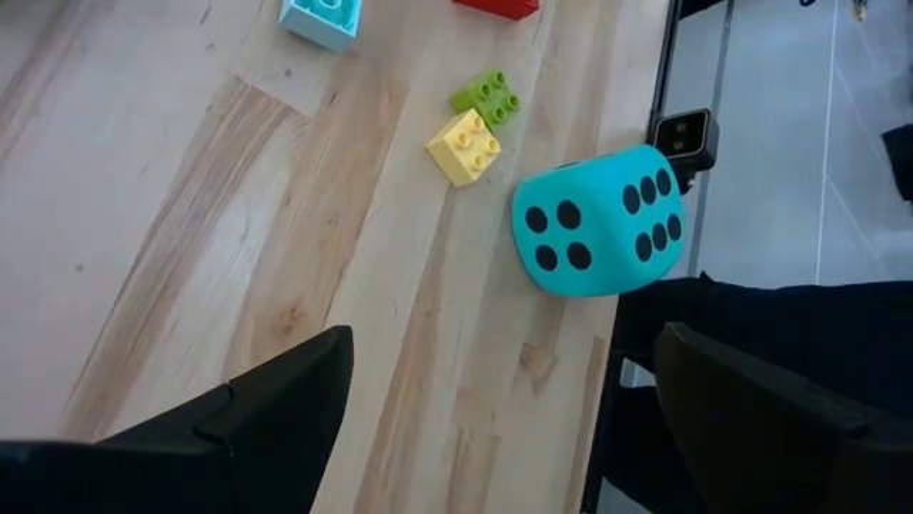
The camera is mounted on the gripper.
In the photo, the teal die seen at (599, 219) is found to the right of the gripper.
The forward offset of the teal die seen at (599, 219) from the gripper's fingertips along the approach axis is 15.2 cm.
